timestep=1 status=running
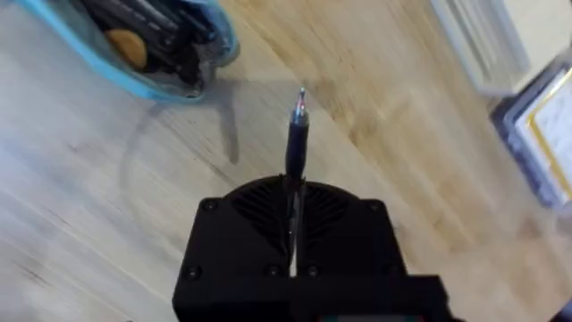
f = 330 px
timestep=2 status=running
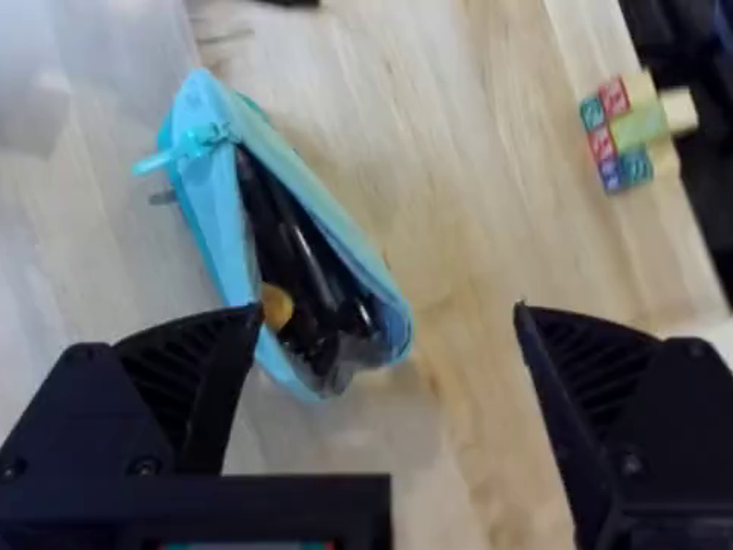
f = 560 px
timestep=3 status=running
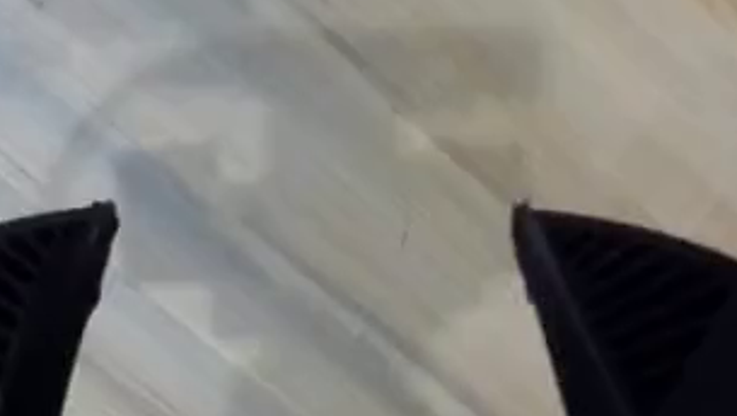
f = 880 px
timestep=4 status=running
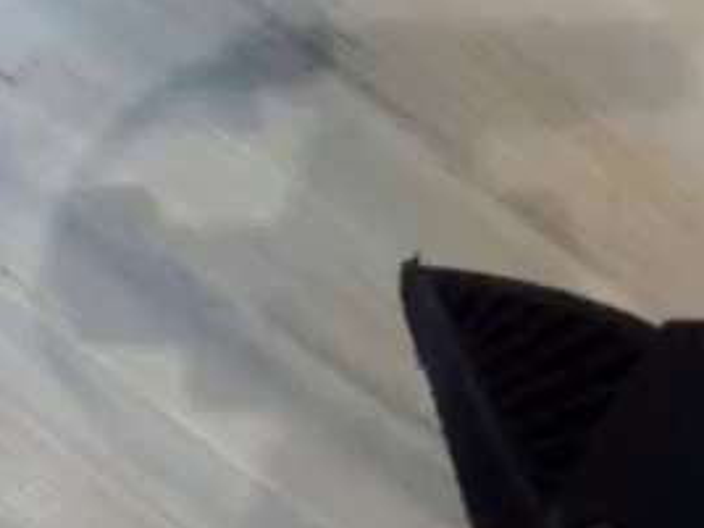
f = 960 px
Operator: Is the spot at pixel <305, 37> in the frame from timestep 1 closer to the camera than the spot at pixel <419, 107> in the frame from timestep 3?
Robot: Yes.
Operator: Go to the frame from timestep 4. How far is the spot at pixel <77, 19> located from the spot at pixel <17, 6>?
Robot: ~2.3 centimeters.
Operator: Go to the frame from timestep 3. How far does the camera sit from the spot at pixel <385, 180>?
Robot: ~42.5 centimeters.
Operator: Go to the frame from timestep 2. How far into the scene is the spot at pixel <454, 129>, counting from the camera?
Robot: ~47.1 centimeters.
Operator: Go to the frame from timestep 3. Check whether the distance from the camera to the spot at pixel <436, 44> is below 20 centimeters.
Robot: No.
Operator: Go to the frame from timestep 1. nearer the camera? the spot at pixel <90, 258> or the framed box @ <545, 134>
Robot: The spot at pixel <90, 258>.
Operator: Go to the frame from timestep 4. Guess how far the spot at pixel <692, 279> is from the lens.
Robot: ~38.7 centimeters.
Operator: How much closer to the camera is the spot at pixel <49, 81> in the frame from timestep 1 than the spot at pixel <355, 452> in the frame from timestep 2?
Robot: 11.5 centimeters.
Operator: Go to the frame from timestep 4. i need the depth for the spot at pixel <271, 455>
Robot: ~38.9 centimeters.
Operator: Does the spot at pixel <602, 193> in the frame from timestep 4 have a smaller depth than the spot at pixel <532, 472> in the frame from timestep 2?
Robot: Yes.
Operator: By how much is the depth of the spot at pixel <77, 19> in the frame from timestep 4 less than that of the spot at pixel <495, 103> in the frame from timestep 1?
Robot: 9.1 centimeters.
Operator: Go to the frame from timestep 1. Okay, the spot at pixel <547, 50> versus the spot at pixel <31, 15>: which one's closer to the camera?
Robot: The spot at pixel <31, 15>.
